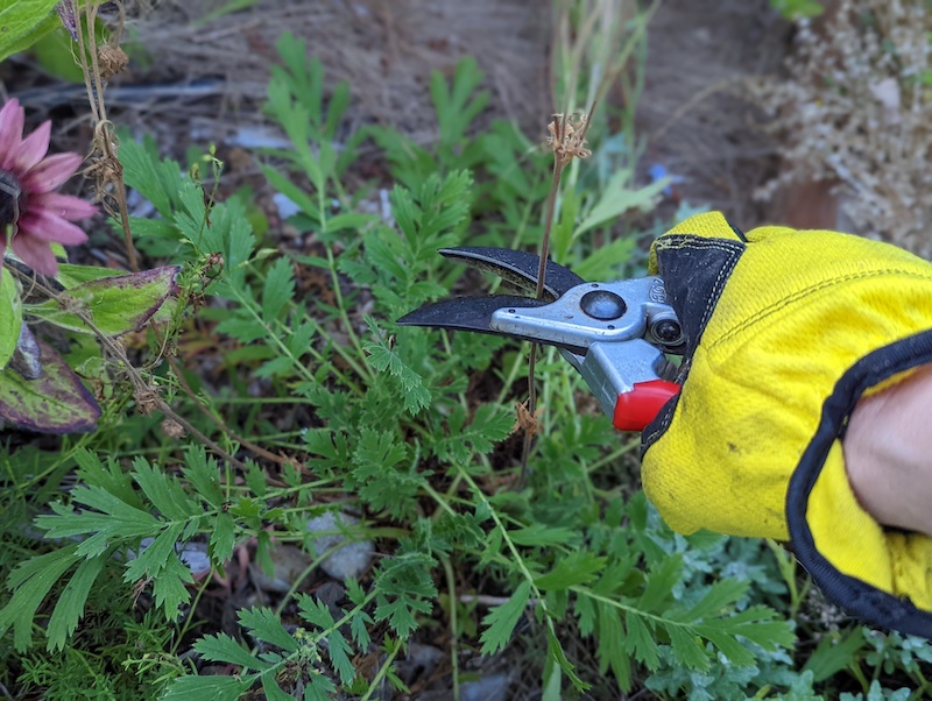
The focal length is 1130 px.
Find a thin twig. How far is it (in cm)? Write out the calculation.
Position in the image: (563, 156)
Edges: (521, 481), (566, 114)
Size in pixels = √((566 - 521)² + (481 - 114)²) = 370 px
True size ≈ 13.6 cm
Depth = focal length × true size / size in pixels = 1130 × 13.6 / 370 = 41.5 cm
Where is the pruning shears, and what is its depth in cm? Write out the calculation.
Position in the image: (576, 326)
Edges: (440, 254), (678, 387)
Size in pixels = √((678 - 440)² + (387 - 254)²) = 273 px
True size ≈ 10.9 cm
Depth = focal length × true size / size in pixels = 1130 × 10.9 / 273 = 45.1 cm
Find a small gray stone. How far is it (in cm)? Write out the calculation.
Position in the image: (346, 549)
Edges: (319, 516), (360, 575)
Size in pixels = √((360 - 319)² + (575 - 516)²) = 72 px
True size ≈ 3.5 cm
Depth = focal length × true size / size in pixels = 1130 × 3.5 / 72 = 54.9 cm
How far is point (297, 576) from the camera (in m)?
0.538
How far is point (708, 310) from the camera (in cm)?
43.5
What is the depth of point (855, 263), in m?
0.412
